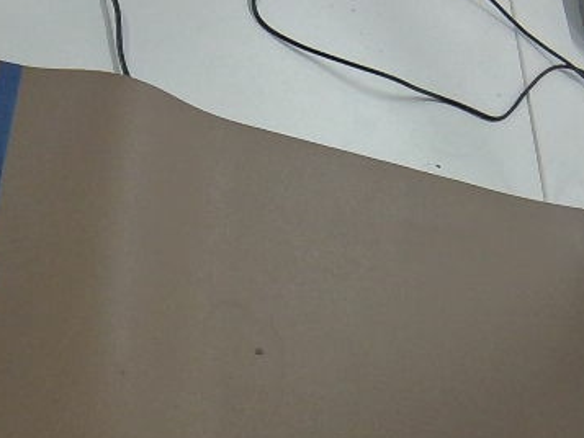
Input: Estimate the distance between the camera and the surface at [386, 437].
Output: 33.0 cm from the camera.
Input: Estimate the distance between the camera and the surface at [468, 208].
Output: 41.4 cm from the camera.
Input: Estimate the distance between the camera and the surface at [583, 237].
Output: 44.1 cm from the camera.
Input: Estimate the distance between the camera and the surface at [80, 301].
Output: 29.9 cm from the camera.
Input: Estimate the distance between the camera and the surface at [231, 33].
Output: 54.5 cm from the camera.
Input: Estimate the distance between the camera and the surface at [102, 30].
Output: 49.8 cm from the camera.
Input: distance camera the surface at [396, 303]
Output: Maybe 36.6 cm.
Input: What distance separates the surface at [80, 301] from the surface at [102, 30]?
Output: It's about 25.6 cm.
